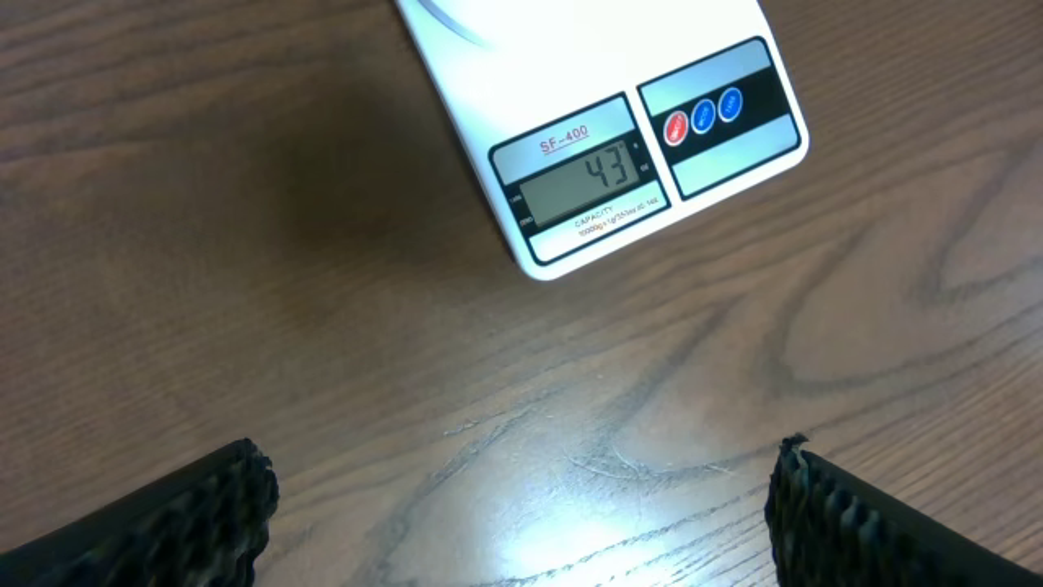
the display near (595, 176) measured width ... 2.0 cm
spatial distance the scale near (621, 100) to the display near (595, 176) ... 3.6 cm
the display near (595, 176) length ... 5.1 cm
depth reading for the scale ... 23.3 cm
